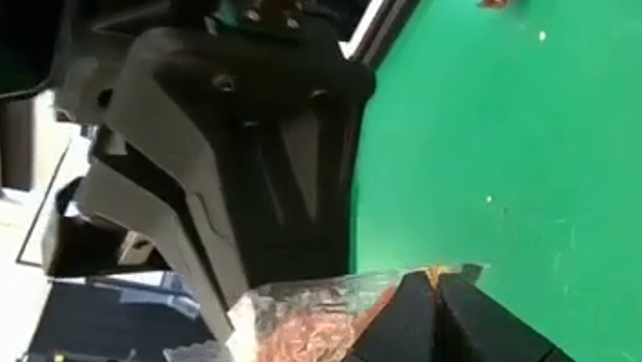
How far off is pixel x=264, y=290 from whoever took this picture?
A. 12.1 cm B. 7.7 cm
A.
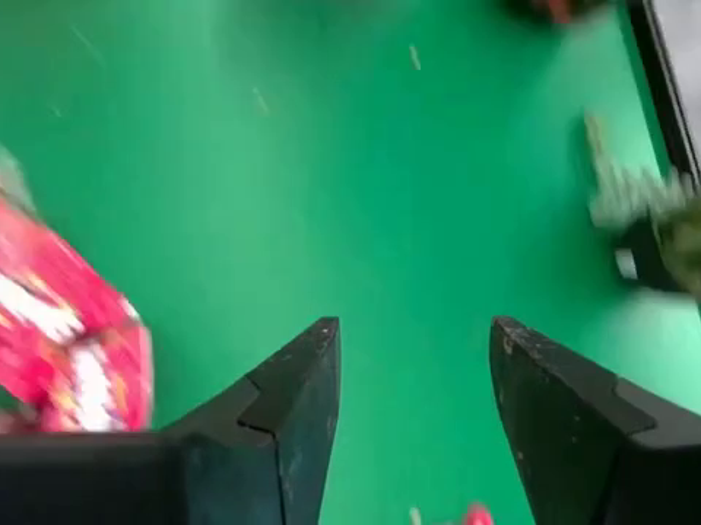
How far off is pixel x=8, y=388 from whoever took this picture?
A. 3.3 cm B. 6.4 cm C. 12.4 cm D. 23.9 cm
D.
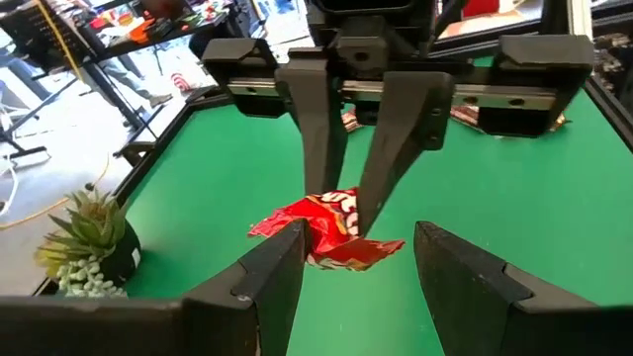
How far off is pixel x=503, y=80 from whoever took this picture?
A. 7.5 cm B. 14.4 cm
B.
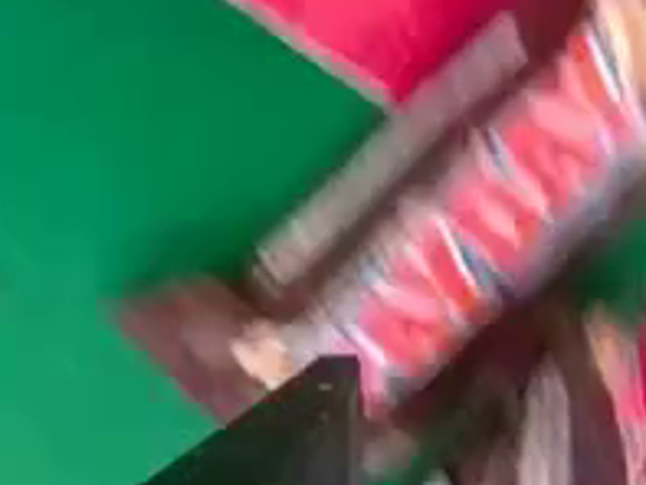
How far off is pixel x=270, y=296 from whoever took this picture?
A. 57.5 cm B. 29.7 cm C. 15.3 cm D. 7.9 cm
C.
